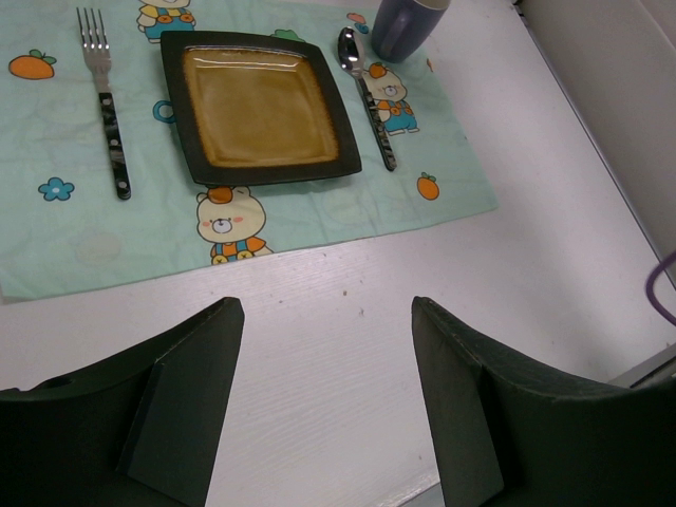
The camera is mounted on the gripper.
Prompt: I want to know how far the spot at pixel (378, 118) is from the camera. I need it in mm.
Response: 538

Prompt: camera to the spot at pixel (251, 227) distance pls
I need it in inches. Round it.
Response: 17

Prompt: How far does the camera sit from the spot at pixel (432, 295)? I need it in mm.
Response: 482

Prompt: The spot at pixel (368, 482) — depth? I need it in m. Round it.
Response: 0.38

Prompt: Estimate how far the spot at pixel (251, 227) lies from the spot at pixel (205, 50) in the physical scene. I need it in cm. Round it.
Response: 21

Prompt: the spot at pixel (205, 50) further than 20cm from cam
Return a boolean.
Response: true

